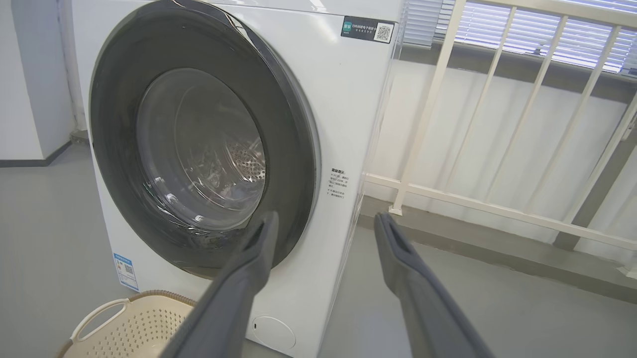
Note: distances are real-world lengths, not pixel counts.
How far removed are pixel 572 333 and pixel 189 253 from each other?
1212 mm

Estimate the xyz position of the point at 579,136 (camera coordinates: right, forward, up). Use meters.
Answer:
(1.099, 0.992, 0.170)

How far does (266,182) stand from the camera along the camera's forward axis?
0.394 meters

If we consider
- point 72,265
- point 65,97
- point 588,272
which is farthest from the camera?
point 65,97

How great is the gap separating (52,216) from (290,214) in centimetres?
107.2

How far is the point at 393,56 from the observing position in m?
0.327

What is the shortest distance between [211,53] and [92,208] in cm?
100.1

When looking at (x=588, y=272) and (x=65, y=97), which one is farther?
(x=65, y=97)

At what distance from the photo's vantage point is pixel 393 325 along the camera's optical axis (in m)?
0.710

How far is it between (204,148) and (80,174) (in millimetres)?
1148

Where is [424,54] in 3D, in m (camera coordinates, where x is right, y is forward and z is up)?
(0.421, 0.966, 0.485)

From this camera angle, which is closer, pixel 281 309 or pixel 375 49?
pixel 375 49

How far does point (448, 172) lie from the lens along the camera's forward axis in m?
1.155

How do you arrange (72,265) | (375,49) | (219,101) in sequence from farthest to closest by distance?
(72,265), (219,101), (375,49)

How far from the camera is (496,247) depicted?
1143mm

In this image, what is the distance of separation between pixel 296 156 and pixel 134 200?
0.373 m

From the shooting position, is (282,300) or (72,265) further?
(72,265)

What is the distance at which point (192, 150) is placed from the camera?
1.684ft

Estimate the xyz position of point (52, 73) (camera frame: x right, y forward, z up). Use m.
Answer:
(-1.346, 1.166, 0.522)

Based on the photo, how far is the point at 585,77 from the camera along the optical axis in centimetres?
90.7

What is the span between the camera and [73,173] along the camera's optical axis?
1163mm

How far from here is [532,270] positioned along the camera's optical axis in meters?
1.095

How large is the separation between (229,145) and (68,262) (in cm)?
69.8
